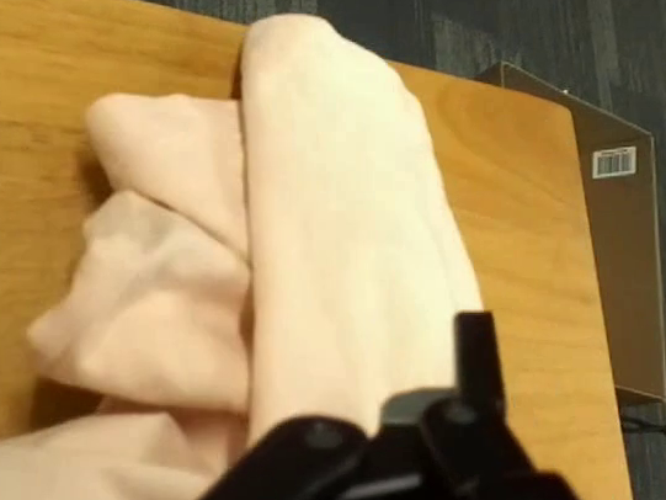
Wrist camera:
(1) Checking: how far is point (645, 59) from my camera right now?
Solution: about 201.9 centimetres
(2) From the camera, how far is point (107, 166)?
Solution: about 25.7 centimetres
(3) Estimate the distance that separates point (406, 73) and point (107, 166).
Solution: about 13.6 centimetres
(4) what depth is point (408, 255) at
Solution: about 26.1 centimetres
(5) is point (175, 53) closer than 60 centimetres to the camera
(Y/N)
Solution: Y
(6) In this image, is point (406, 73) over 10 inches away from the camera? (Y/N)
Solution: Y
